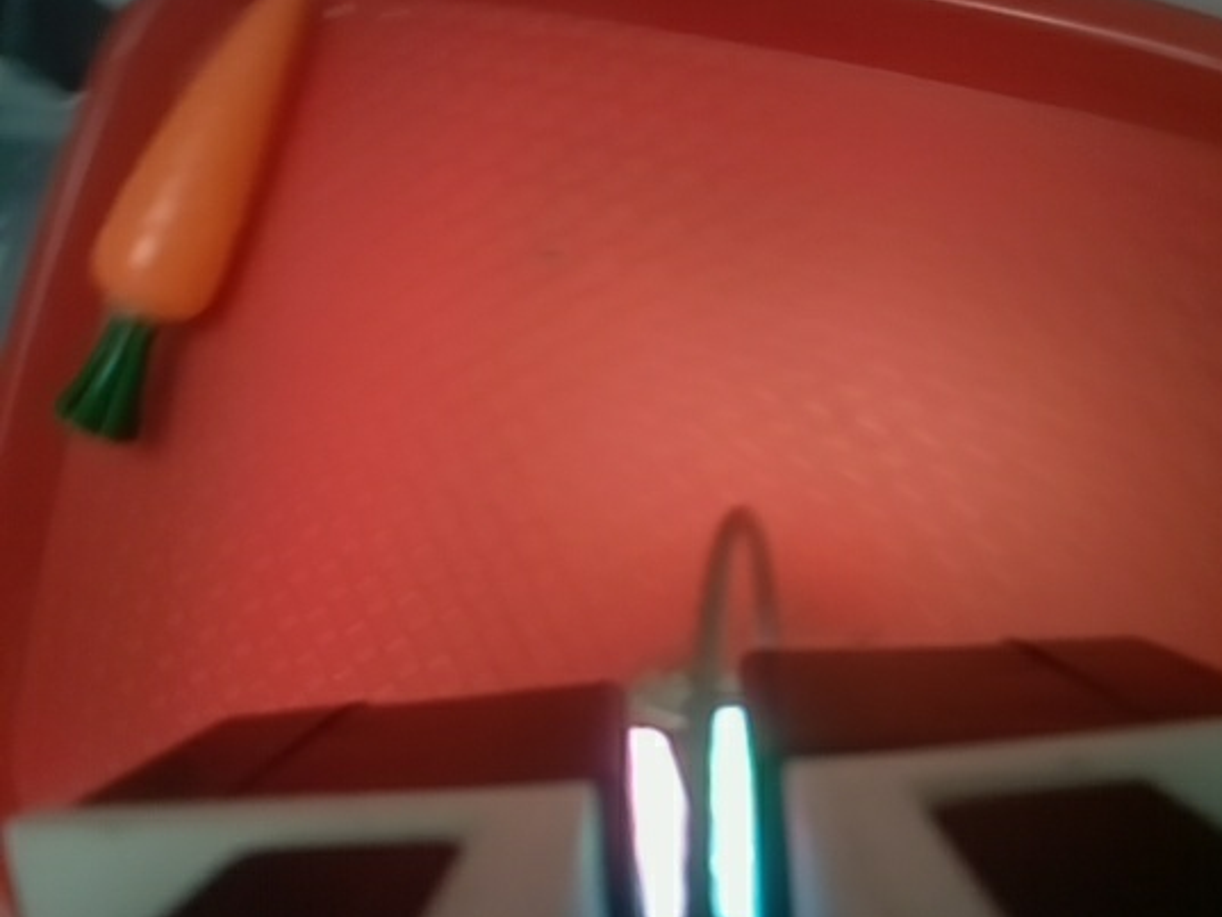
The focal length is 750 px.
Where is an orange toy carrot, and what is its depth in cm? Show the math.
Location: (194, 178)
Edges: (134, 171), (243, 226)
Span in the image = √((243 − 134)² + (226 − 171)²) = 122 px
True span ≈ 2.8 cm
Depth = focal length × true span / span in the image = 750 × 2.8 / 122 = 17.2 cm
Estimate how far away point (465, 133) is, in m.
0.175
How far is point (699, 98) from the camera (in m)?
0.165
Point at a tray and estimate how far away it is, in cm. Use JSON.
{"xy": [797, 315], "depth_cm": 15.9}
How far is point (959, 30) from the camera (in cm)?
14.7
